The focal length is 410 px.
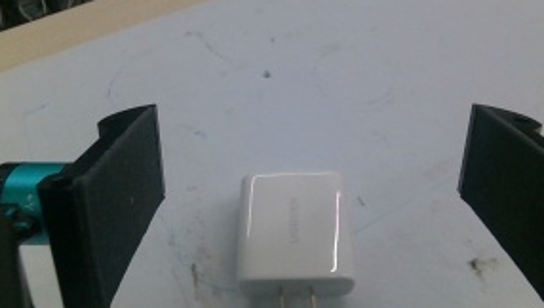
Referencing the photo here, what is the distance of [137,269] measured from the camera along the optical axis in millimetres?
196

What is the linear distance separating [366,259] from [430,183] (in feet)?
0.18

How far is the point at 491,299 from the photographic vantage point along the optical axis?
18.1 centimetres

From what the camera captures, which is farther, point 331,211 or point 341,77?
point 341,77

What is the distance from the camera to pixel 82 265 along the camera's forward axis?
0.07 meters

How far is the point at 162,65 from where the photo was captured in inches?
10.59

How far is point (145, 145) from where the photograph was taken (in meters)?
0.10

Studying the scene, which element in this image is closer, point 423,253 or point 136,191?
point 136,191

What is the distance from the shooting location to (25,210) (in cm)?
7.6

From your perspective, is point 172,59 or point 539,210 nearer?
point 539,210

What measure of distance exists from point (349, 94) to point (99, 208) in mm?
195

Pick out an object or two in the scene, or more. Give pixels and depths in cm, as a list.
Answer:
- white charger (291, 231): 17.4 cm
- white mat (406, 40): 27.1 cm

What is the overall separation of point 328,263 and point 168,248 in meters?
0.08

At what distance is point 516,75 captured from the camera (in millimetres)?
250

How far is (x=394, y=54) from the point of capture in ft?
0.87

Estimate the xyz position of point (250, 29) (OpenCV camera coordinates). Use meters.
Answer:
(-0.015, -0.088, 0.285)

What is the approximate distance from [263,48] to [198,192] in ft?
0.37

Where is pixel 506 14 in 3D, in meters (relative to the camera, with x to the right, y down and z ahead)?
(0.165, -0.098, 0.281)
